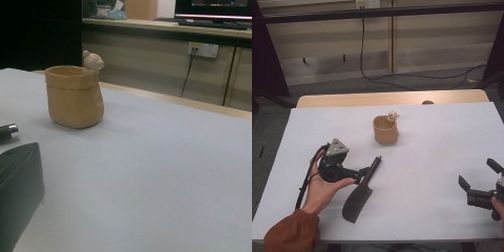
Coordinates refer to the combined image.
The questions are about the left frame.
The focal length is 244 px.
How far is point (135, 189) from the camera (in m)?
0.245
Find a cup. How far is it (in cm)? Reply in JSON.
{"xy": [73, 96], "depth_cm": 33.4}
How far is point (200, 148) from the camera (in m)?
0.324
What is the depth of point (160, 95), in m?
0.569
